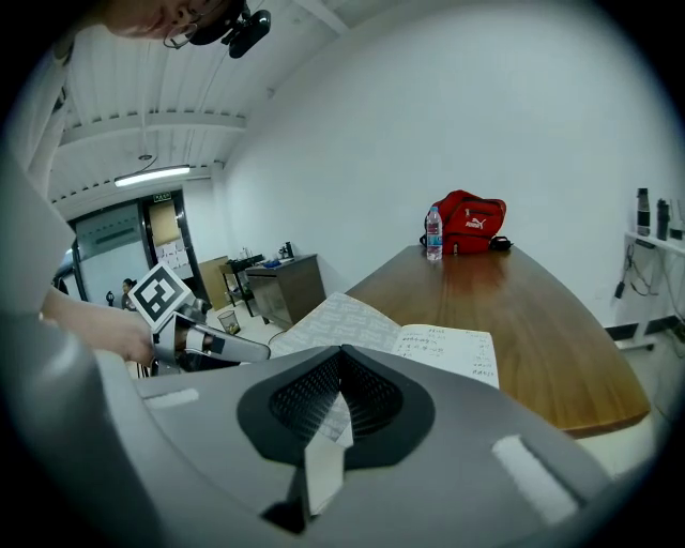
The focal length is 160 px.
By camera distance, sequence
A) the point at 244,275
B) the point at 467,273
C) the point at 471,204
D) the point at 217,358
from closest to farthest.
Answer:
the point at 217,358 < the point at 467,273 < the point at 471,204 < the point at 244,275

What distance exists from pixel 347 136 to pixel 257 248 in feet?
6.273

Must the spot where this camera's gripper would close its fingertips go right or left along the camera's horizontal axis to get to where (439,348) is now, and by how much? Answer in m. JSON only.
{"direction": "right", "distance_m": 0.145}

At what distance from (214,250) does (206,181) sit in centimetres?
147.4

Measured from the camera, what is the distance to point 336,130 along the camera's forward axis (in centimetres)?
101.1

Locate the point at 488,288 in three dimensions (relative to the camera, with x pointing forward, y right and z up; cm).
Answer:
(30.9, 34.7, -4.3)

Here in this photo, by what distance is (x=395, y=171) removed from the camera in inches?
35.54

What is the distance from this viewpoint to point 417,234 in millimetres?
956

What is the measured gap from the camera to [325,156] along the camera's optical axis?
114.6cm

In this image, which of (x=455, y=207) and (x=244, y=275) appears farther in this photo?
(x=244, y=275)

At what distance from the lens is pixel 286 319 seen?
1.412 metres

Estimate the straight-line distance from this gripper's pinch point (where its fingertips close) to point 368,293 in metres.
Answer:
0.356

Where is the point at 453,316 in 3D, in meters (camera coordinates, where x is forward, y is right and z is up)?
(0.264, 0.206, -0.086)

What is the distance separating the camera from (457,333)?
0.216 m

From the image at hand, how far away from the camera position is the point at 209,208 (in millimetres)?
2577

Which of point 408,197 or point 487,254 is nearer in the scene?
point 487,254

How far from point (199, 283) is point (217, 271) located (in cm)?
53.9

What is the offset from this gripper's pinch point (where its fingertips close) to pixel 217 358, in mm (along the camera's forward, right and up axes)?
(45, -144, -52)

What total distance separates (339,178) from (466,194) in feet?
2.865

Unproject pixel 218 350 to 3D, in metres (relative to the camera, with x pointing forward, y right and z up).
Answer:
(0.154, -0.149, -0.096)

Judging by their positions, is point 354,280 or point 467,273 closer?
point 467,273

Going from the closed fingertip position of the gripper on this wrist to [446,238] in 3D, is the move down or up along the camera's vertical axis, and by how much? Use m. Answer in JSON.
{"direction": "up", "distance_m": 0.194}

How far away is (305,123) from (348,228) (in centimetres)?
106.1

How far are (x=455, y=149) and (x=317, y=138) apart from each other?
105.3 cm

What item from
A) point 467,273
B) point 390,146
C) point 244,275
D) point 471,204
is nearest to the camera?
point 467,273

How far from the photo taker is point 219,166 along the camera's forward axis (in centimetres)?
237.7

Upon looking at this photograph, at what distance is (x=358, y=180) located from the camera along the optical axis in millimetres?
1067
